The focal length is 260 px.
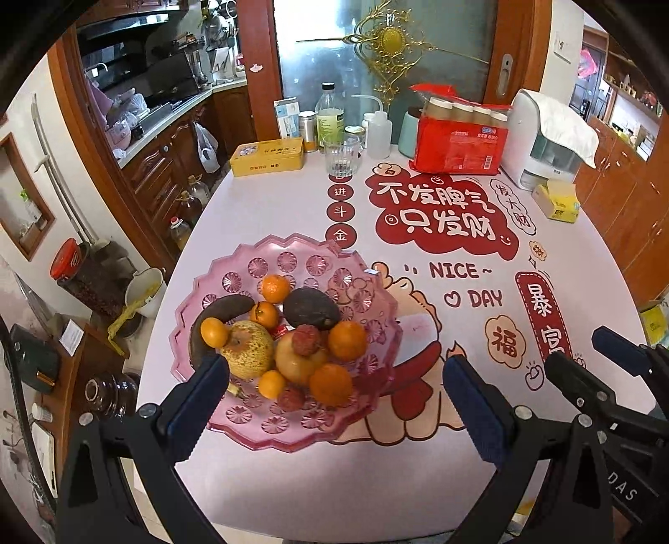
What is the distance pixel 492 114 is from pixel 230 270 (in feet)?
2.302

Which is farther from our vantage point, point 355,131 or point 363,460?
point 355,131

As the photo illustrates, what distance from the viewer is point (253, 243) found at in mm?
447

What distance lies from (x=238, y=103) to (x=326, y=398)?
2231 mm

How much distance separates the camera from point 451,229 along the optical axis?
46.0 centimetres

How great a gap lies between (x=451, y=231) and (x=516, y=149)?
0.391 m

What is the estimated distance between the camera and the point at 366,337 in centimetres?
28.2

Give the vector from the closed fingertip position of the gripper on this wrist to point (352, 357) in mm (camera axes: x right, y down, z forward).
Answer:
(21, 46, 144)

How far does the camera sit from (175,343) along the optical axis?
0.266 meters

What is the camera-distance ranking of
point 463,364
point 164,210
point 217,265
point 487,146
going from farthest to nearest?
point 164,210
point 487,146
point 217,265
point 463,364

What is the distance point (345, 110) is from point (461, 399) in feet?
2.483

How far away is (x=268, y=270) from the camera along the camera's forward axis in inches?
14.27

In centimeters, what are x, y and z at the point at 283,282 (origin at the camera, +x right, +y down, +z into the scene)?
(-6.6, -0.2, 33.7)

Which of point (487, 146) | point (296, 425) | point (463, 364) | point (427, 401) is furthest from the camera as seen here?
point (487, 146)

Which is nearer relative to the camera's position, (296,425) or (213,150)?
(296,425)

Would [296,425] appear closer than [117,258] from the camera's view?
Yes

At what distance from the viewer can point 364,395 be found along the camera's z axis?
243mm

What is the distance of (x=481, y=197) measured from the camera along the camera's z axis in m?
0.527

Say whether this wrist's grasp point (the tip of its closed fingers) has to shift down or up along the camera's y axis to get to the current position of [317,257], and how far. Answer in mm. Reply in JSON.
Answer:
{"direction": "up", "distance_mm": 71}

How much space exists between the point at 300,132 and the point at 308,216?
0.998 feet

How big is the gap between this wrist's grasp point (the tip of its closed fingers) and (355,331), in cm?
15.0

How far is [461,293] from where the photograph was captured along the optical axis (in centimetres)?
37.7

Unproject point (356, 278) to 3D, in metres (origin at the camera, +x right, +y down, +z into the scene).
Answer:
(0.030, -0.007, 0.331)

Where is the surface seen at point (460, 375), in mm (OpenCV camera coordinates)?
(51, 37, 89)

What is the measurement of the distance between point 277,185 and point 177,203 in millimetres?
1161

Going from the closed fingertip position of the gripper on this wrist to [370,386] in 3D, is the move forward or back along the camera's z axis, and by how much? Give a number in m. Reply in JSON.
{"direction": "forward", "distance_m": 0.118}

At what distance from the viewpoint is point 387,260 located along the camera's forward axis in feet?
1.367
